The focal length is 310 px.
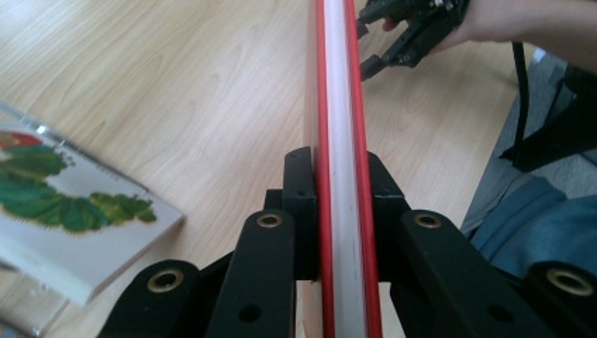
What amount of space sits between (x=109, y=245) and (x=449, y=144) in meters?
0.39

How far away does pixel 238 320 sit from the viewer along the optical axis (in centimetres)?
4.9

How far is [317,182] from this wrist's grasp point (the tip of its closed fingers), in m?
0.02

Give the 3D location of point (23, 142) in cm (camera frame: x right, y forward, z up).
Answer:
(-24.0, 26.4, 2.3)

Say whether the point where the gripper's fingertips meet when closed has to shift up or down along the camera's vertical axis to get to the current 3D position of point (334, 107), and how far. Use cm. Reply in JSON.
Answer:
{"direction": "up", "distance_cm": 2.0}

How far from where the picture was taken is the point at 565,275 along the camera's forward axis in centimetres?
6.1

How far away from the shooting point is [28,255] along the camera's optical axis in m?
0.18

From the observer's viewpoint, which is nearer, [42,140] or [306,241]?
[306,241]

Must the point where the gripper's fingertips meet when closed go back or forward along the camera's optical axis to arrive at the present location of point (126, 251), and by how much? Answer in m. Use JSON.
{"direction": "forward", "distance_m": 0.108}

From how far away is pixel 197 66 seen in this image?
358mm

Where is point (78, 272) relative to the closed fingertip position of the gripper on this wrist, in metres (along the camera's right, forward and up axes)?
(-0.144, 0.073, -0.061)

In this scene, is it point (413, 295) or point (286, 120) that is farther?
point (286, 120)

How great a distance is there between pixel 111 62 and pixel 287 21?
21.5 cm

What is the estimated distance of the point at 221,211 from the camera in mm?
327

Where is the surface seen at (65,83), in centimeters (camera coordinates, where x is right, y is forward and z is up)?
(-25.0, 32.5, 9.1)

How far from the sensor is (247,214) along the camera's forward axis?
332 millimetres

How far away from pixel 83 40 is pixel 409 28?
0.35 m

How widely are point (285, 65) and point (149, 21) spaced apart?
0.17 m

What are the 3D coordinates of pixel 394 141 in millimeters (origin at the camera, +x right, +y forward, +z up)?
(122, 388, 35)

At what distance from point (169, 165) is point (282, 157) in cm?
12.3

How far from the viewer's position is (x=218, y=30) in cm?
37.4

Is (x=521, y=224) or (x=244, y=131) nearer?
(x=244, y=131)

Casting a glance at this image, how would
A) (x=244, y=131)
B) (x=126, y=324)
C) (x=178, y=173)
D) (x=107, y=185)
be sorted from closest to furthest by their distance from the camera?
(x=126, y=324)
(x=107, y=185)
(x=178, y=173)
(x=244, y=131)

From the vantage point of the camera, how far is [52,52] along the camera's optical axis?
330 mm

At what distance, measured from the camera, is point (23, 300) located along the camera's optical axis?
27.6 centimetres

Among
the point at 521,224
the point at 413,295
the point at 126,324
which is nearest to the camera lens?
the point at 126,324

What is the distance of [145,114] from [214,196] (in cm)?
11.8
